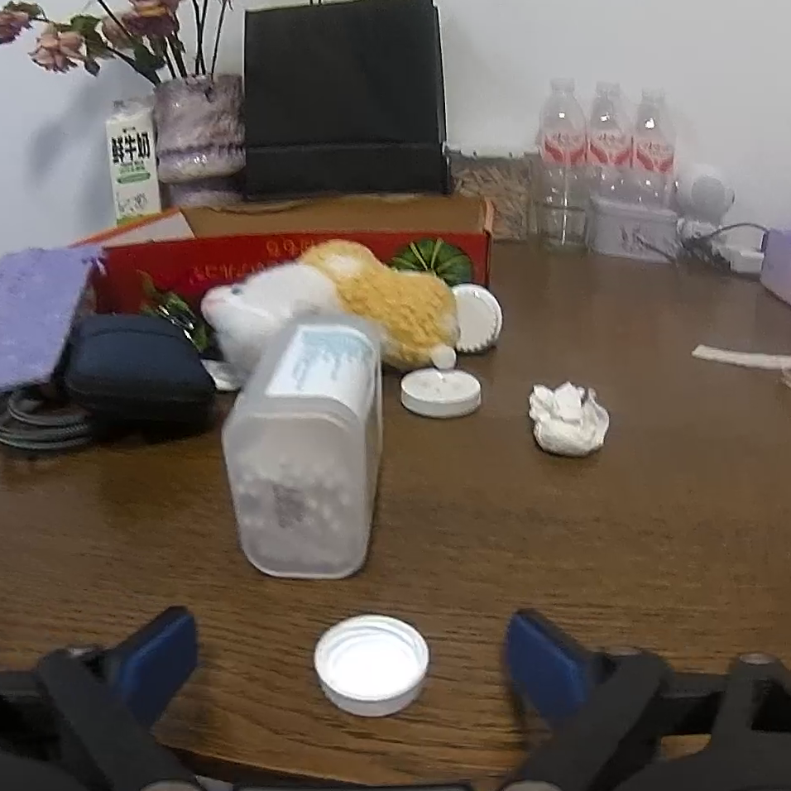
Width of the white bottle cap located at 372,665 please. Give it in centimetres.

roughly 3.1 centimetres

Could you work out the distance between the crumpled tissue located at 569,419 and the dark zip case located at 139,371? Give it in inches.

roughly 7.8 inches

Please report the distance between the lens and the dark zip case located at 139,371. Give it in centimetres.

roughly 27.3 centimetres

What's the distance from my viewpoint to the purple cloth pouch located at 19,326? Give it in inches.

roughly 13.4 inches

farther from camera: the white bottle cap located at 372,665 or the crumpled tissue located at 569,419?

the crumpled tissue

